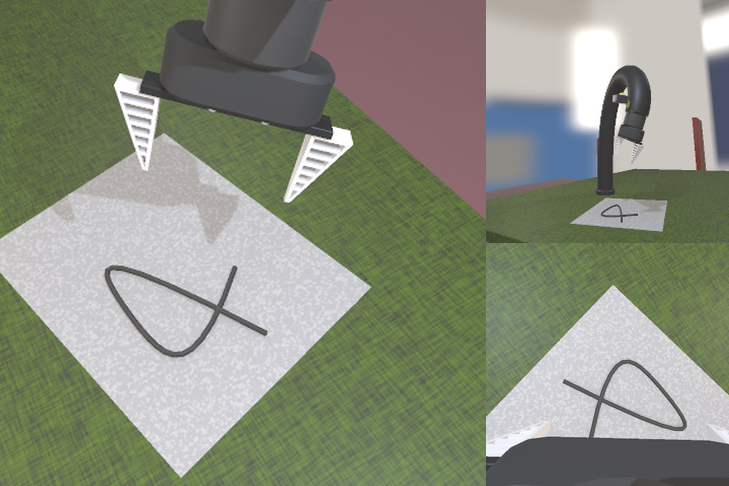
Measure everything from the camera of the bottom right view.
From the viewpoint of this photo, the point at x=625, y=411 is 34 cm away.
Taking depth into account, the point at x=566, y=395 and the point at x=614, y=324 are 11 cm apart.
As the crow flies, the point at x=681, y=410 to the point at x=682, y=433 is 3 cm.
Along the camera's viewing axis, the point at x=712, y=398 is 37 cm out.
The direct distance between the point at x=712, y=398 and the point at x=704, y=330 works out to 10 cm.
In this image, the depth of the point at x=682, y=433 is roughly 36 cm.
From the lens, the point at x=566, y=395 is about 33 cm away.
